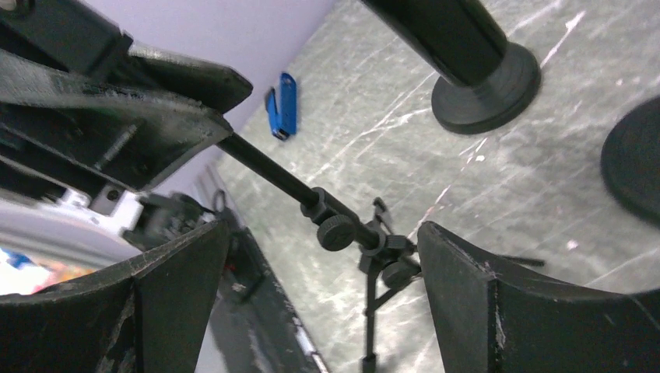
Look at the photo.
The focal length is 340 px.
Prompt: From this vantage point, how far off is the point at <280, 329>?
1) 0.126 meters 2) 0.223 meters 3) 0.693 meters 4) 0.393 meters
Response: 4

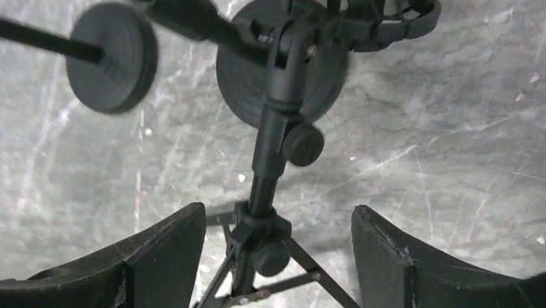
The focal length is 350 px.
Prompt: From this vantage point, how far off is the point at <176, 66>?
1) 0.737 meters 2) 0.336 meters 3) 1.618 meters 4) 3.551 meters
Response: 2

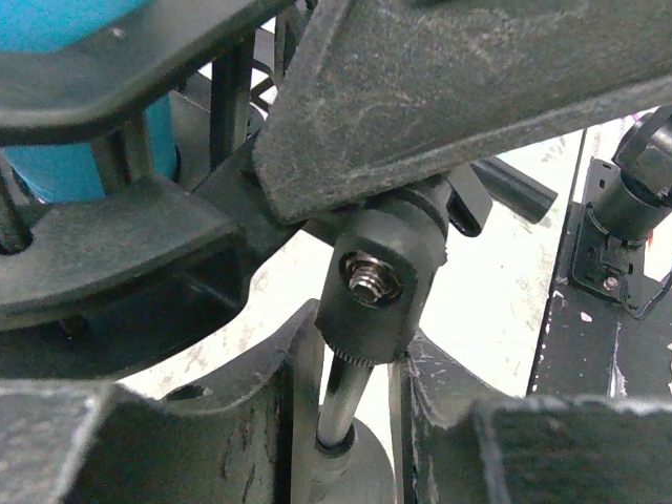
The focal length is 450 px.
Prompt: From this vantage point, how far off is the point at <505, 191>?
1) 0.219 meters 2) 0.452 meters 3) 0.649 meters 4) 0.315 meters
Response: 2

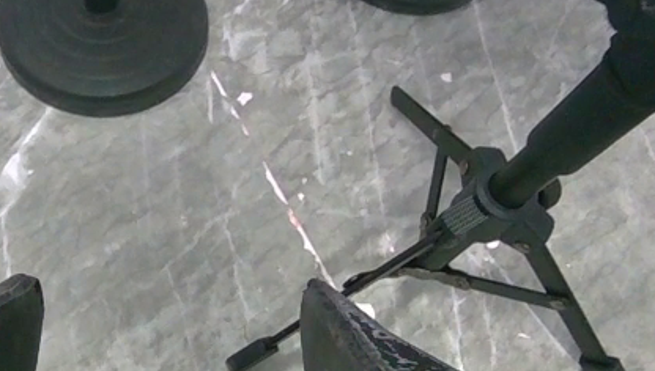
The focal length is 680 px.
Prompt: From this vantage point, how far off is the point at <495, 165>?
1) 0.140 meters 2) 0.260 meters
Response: 2

